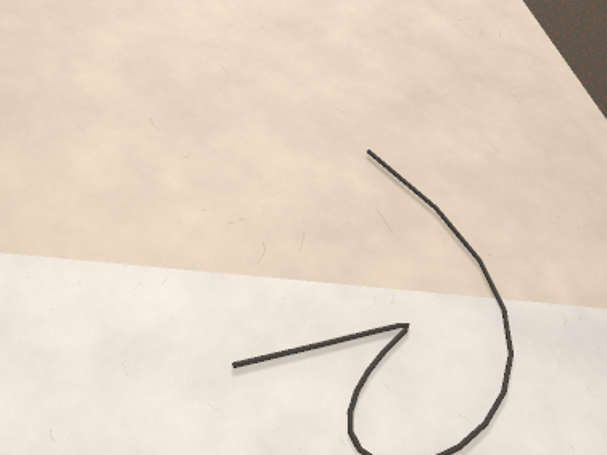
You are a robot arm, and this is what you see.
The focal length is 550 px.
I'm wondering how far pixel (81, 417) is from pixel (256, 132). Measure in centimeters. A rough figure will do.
26 cm.
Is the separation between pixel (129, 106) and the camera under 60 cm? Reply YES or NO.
YES.
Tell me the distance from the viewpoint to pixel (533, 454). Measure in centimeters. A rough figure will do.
34 cm.
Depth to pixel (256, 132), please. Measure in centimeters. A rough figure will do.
46 cm.
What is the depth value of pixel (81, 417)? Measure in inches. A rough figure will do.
11 in.
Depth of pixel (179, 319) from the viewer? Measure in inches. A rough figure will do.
13 in.
